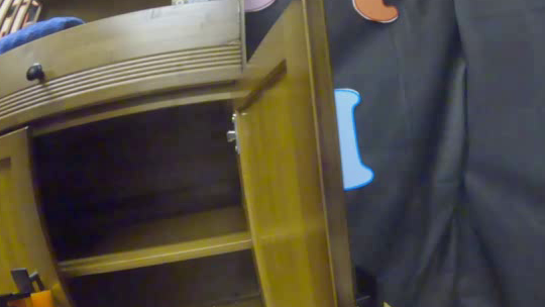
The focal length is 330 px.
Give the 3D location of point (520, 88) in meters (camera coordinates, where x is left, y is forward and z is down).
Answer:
(-0.654, 0.686, -0.250)

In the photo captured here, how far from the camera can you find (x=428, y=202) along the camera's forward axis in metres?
0.91

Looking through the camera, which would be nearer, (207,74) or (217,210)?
(207,74)

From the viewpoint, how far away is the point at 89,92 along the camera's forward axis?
13.81 inches

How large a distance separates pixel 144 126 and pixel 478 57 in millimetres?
945

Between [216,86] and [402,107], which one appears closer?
[216,86]

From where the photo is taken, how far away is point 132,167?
636 millimetres

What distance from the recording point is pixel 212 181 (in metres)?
0.67

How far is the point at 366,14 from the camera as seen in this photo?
0.89 meters

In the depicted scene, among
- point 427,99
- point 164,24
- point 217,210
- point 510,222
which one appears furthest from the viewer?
point 427,99

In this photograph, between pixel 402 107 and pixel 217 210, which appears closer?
pixel 217 210

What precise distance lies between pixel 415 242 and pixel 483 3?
0.93m

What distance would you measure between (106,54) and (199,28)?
12.4cm

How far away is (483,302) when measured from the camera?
2.786 feet

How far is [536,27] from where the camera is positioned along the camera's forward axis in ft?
1.95

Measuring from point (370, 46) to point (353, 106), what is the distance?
22.6 centimetres

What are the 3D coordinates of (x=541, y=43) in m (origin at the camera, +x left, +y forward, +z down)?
(-0.664, 0.592, -0.390)

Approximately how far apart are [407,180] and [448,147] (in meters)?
0.19

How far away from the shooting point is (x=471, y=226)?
90.4 cm

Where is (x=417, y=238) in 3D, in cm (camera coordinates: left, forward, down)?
(-45.8, 91.2, 29.9)

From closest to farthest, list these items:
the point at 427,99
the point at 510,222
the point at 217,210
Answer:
the point at 217,210
the point at 510,222
the point at 427,99

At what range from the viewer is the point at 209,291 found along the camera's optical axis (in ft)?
2.33

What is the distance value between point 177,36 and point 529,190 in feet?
2.98
